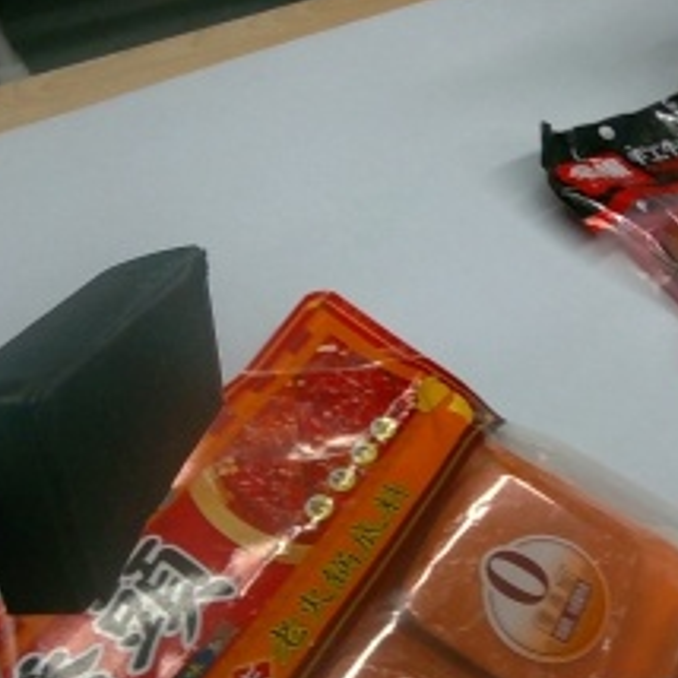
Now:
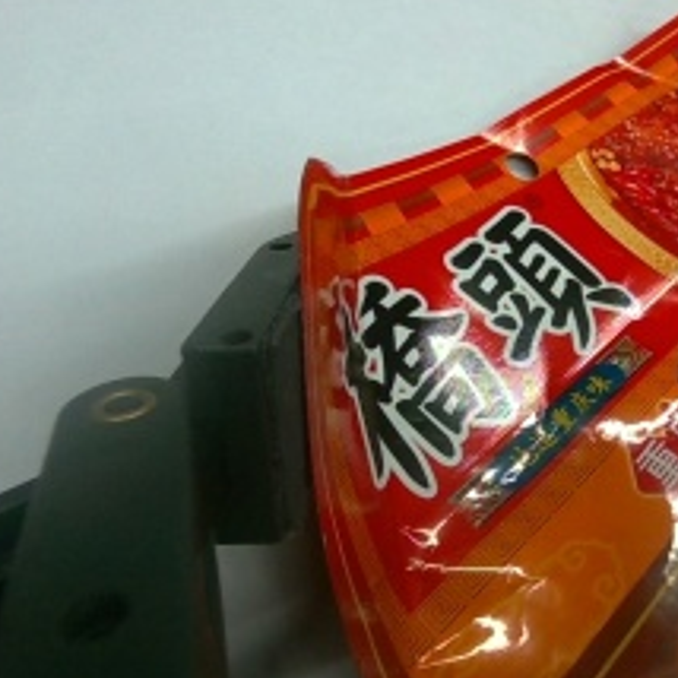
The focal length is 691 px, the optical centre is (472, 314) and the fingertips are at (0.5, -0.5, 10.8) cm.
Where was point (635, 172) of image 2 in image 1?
[249, 469]
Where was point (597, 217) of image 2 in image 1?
[214, 521]
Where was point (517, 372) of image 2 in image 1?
out of view
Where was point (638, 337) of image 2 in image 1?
[231, 618]
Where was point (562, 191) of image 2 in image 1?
[190, 508]
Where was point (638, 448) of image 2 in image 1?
out of view
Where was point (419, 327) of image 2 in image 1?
[63, 676]
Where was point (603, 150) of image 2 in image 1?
[225, 458]
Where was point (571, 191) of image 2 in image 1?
[197, 505]
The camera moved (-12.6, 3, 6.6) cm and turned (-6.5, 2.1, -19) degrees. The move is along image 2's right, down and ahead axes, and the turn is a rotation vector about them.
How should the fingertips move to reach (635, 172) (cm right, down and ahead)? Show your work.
Same point in image 1: (249, 469)
Lens distortion: small
Without the rotation = (249, 469) rotated by (6.5, -2.1, 19) degrees = (198, 307)
Shift in x = 198 - 635 = -437 px
Pixels from centre = 198 - 472 = -274 px
Depth = (focal length · move right - pixels from centre · move ahead) / shift = (691 · (-12.6) - (-274) · 6.6) / (-437) = (-8706.6 - (-1808.4)) / (-437) = -6898.2 / (-437) = 15.8 cm
Right of the camera = (x - centre x) · depth / focal length = (635 - 472) · 15.8 / 691 = 3.7 cm
Down from the camera = (y - centre y) · depth / focal length = (172 - 314) · 15.8 / 691 = -3.2 cm
From the fingertips = (right, down, depth) - fingertips = (3.7, -3.2, 15.8) - (0.5, -0.5, 10.8) = (3.2, -2.7, 5.0) cm
Between the fingers? no
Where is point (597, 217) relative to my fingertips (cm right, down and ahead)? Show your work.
Same point in image 1: (214, 521)
Lens distortion: small
Without the rotation = (214, 521) rotated by (6.5, -2.1, 19) degrees = (150, 344)
Shift in x = 150 - 597 = -447 px
Pixels from centre = 150 - 472 = -322 px
Depth = (focal length · move right - pixels from centre · move ahead) / shift = (691 · (-12.6) - (-322) · 6.6) / (-447) = (-8706.6 - (-2125.2)) / (-447) = -6581.4 / (-447) = 14.7 cm
Right of the camera = (x - centre x) · depth / focal length = (597 - 472) · 14.7 / 691 = 2.7 cm
Down from the camera = (y - centre y) · depth / focal length = (217 - 314) · 14.7 / 691 = -2.1 cm
From the fingertips = (right, down, depth) - fingertips = (2.7, -2.1, 14.7) - (0.5, -0.5, 10.8) = (2.2, -1.6, 3.9) cm
Between the fingers? no
